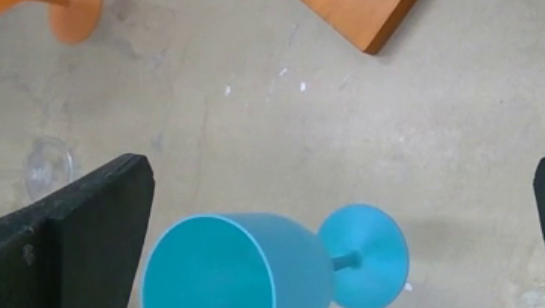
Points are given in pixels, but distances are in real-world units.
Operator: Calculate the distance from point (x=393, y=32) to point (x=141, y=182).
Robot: around 33.9 cm
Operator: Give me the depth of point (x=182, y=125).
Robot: around 56.6 cm
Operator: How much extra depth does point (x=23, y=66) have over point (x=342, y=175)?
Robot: around 21.4 cm
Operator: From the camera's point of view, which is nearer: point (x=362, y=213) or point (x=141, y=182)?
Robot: point (x=141, y=182)
